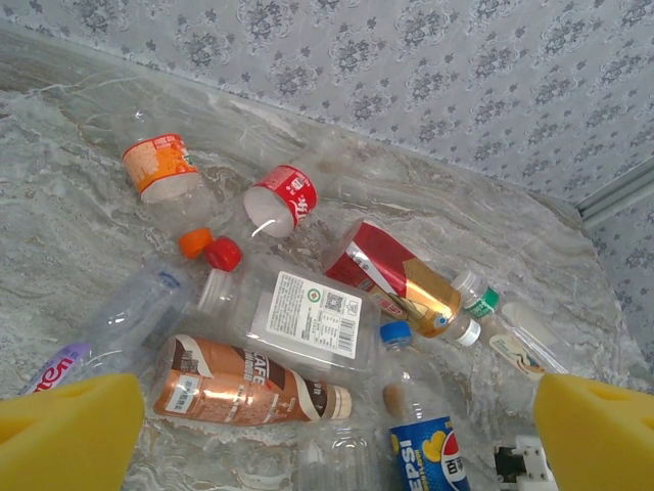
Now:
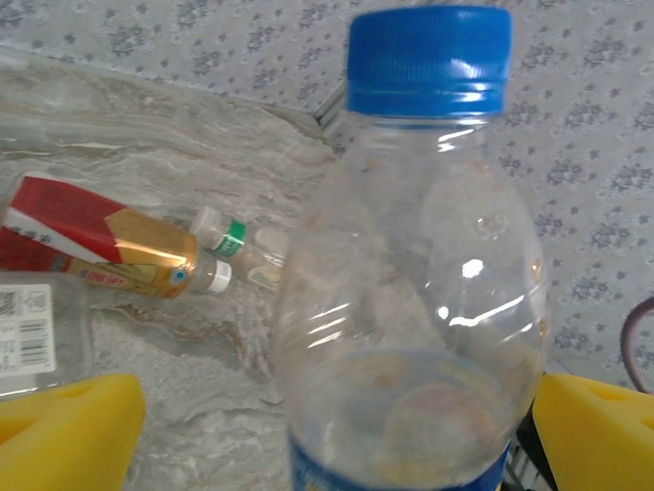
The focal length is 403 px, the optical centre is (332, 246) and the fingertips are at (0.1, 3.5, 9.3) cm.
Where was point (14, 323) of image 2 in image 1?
[339, 318]
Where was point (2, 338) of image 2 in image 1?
[331, 325]
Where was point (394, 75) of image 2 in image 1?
out of view
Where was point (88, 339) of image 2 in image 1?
[373, 346]
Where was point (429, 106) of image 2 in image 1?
out of view
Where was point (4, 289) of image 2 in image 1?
[338, 294]
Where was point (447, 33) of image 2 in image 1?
out of view
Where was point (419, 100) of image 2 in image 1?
out of view
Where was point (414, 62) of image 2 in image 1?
out of view
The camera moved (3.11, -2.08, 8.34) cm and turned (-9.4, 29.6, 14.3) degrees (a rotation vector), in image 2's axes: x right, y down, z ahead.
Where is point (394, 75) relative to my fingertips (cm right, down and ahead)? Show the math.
Match in image 1: out of view, so can't triangulate
Estimated depth ≈ 9.7 cm
Right of the camera = (x - centre x) · depth / focal length = (394 - 332) · 9.7 / 403 = 1.5 cm
Down from the camera = (y - centre y) · depth / focal length = (75 - 246) · 9.7 / 403 = -4.1 cm
From the fingertips = (right, down, depth) - fingertips = (1.5, -4.1, 9.7) - (0.1, 3.5, 9.3) = (1.4, -7.6, 0.4) cm
Between the fingers? no
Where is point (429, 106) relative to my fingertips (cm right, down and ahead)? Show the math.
Match in image 1: out of view, so can't triangulate
Estimated depth ≈ 9.7 cm
Right of the camera = (x - centre x) · depth / focal length = (429 - 332) · 9.7 / 403 = 2.3 cm
Down from the camera = (y - centre y) · depth / focal length = (106 - 246) · 9.7 / 403 = -3.4 cm
From the fingertips = (right, down, depth) - fingertips = (2.3, -3.4, 9.7) - (0.1, 3.5, 9.3) = (2.2, -6.9, 0.4) cm
Between the fingers? no
